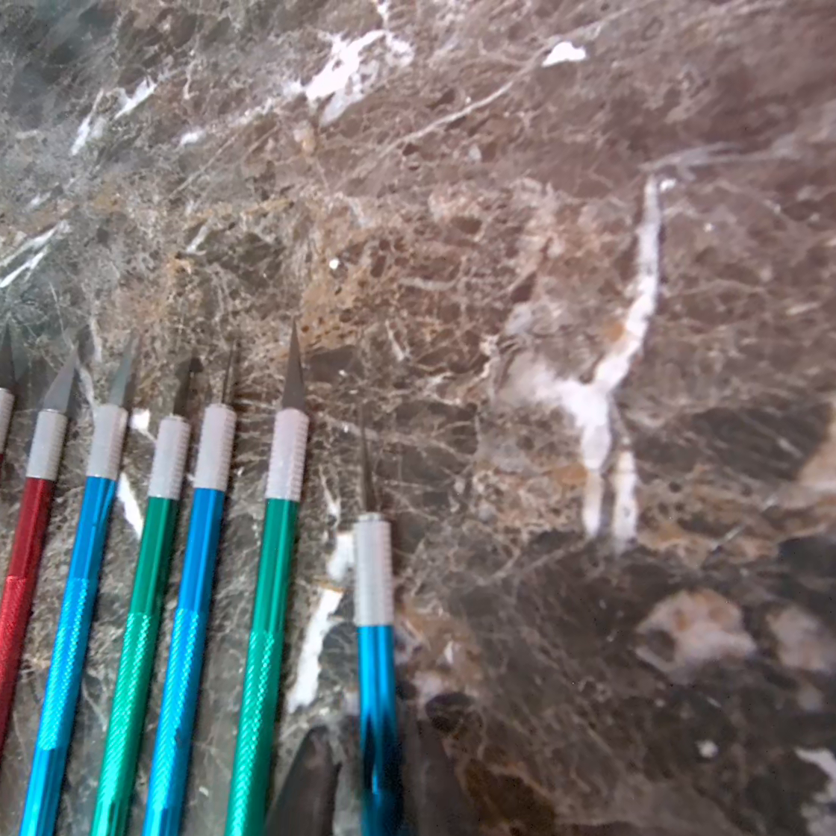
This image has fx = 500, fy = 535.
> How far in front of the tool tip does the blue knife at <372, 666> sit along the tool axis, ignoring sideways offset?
approx. 0.4 in
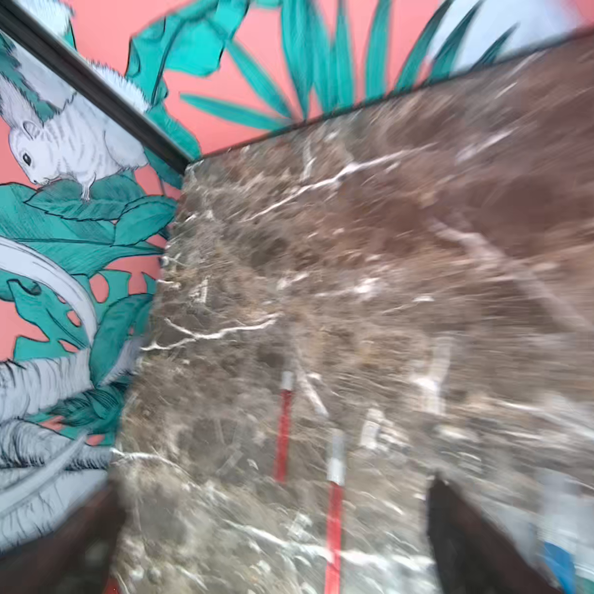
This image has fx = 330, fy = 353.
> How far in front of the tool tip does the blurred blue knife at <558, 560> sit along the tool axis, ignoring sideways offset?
approx. 3.0 in
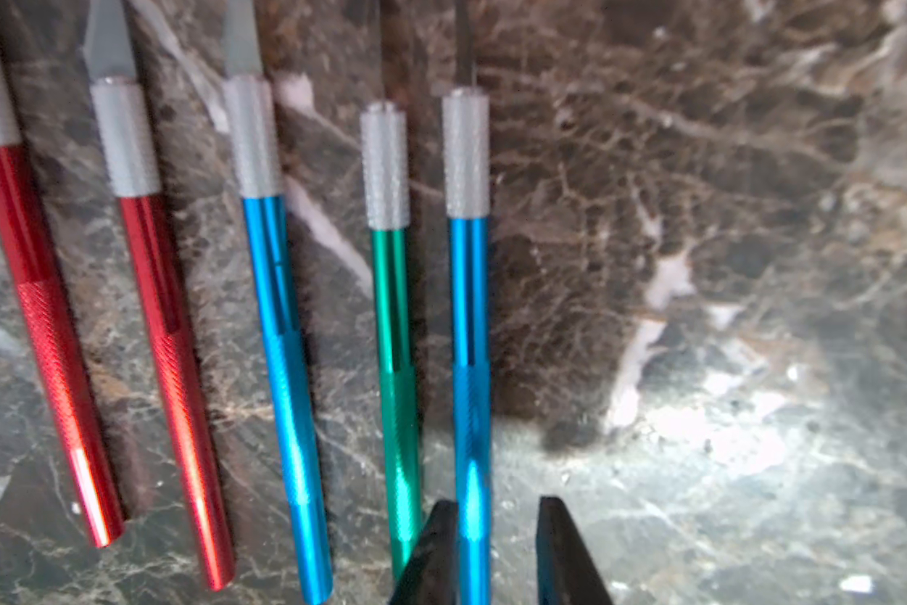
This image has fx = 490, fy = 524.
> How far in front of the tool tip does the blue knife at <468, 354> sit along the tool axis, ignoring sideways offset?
approx. 0.6 in
